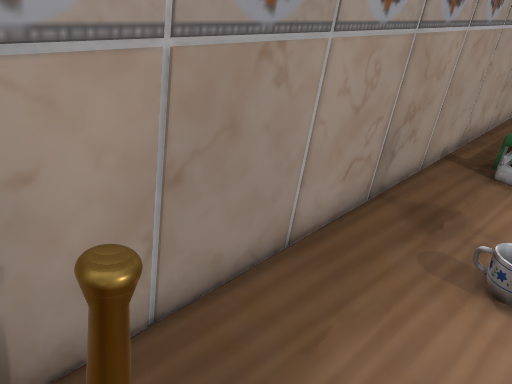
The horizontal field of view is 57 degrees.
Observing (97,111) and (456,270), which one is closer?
(97,111)

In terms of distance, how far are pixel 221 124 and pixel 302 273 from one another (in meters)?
0.208

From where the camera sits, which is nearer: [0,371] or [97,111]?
[97,111]

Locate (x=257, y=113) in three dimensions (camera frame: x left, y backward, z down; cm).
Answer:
(-0.1, -40.8, -6.9)

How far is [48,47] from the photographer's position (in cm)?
24.9

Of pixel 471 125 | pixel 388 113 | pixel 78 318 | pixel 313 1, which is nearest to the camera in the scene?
pixel 78 318

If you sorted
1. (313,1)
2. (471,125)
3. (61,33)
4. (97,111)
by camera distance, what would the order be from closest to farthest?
(61,33)
(97,111)
(313,1)
(471,125)

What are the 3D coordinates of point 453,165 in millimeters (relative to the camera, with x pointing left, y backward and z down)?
(-369, -871, -49)

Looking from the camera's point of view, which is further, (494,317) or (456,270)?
(456,270)

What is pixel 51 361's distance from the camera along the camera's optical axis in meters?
0.342

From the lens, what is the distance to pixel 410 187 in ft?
2.470

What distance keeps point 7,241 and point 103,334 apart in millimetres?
107

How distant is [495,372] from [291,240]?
0.247 m

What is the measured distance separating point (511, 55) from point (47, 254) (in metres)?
1.039

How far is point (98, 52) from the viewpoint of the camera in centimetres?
27.1

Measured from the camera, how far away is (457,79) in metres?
0.793

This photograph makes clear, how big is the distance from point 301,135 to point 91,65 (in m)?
0.254

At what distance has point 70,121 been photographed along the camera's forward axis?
275 millimetres

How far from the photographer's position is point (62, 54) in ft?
0.837

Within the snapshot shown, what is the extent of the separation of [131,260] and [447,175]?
73.5cm

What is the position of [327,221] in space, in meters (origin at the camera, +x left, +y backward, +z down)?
(-0.095, -0.621, 0.039)

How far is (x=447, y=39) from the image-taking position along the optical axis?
2.237 feet

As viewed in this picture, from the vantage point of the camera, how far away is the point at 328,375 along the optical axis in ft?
1.272
